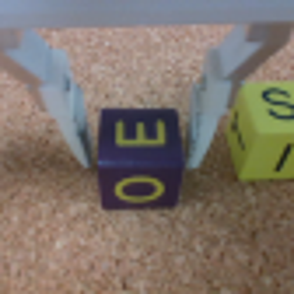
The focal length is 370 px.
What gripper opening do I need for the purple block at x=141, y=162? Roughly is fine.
0.03 m
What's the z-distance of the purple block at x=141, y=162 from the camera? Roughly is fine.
0.15 m
